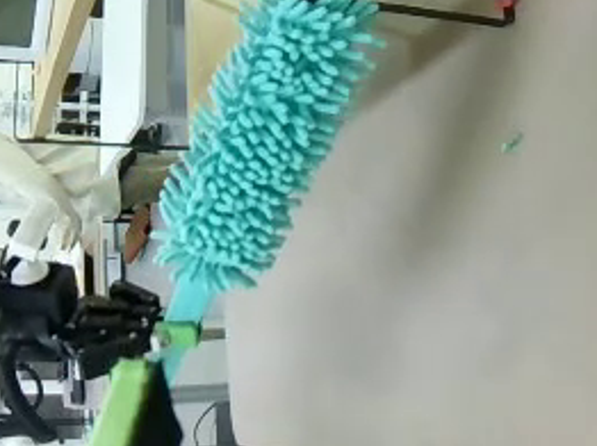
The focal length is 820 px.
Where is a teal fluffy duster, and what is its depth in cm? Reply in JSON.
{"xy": [272, 117], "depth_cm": 60.1}
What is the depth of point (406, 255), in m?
0.79
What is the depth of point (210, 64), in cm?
84.0
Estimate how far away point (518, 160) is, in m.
0.65
